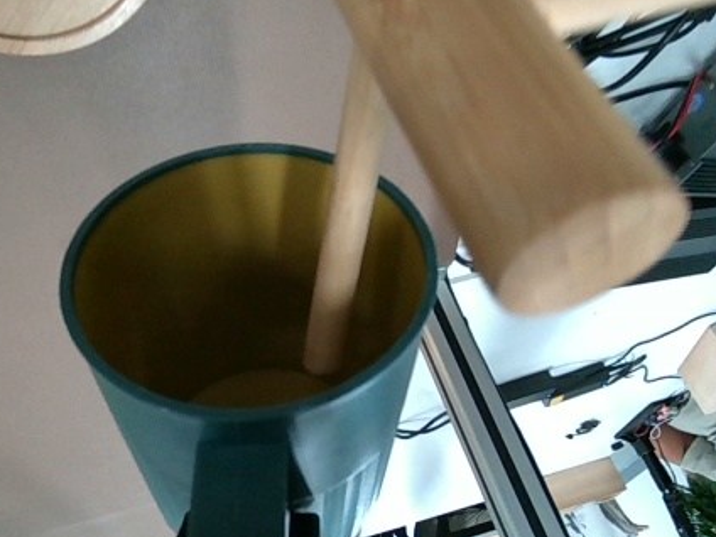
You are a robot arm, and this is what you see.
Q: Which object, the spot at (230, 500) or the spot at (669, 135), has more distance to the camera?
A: the spot at (669, 135)
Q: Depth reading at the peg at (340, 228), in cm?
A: about 13.7 cm
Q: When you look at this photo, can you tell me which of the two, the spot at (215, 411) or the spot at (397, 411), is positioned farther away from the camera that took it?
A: the spot at (397, 411)
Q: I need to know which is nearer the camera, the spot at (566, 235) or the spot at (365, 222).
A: the spot at (566, 235)
